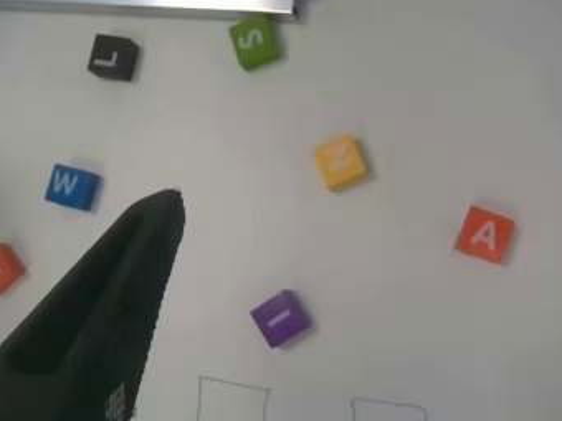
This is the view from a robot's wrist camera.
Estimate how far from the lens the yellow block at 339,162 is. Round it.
37 centimetres
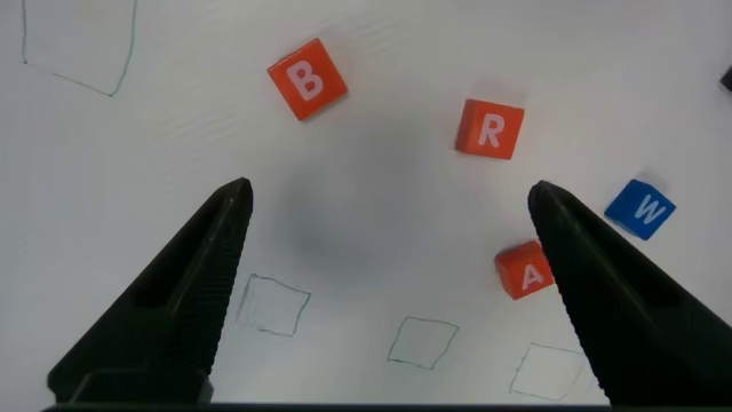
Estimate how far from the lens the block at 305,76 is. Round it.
18 centimetres
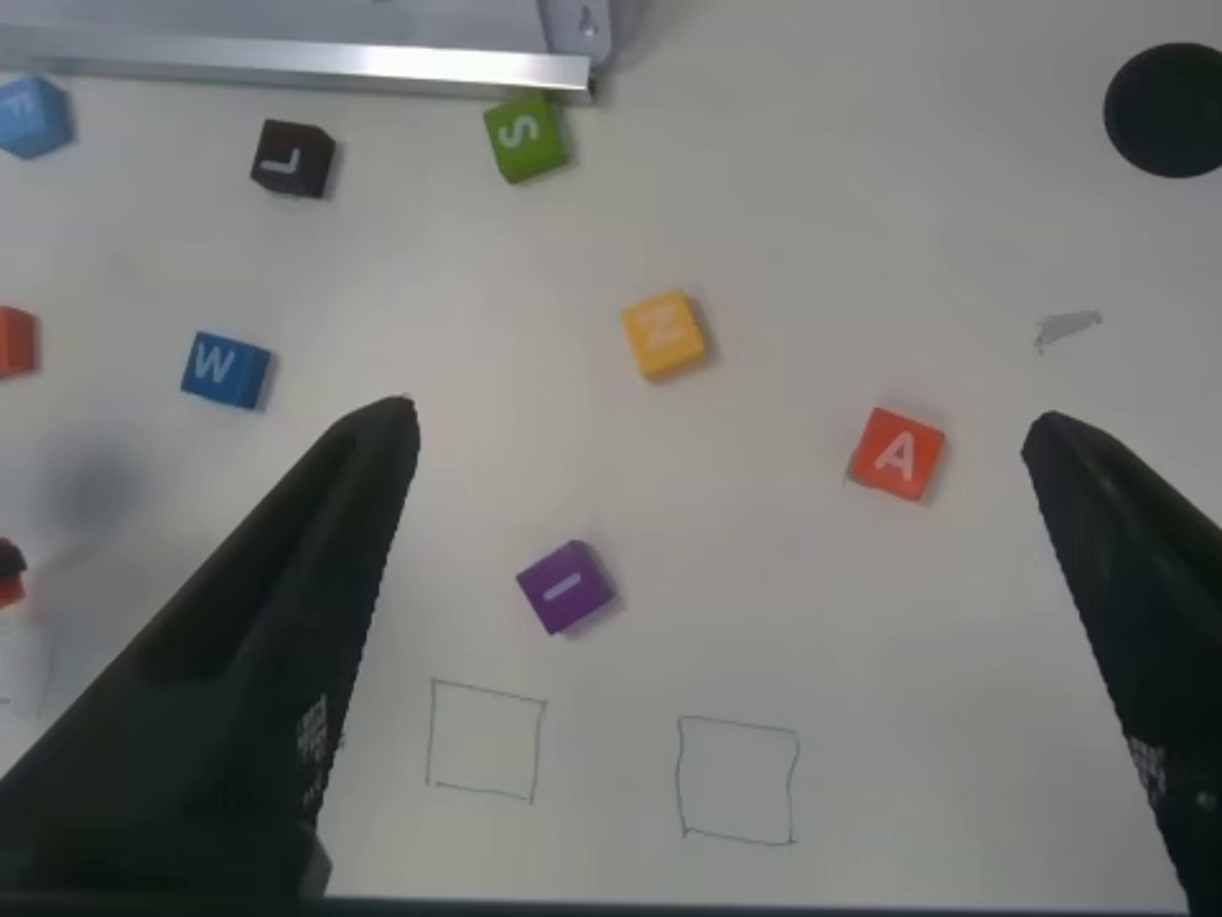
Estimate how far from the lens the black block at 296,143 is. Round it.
38 centimetres
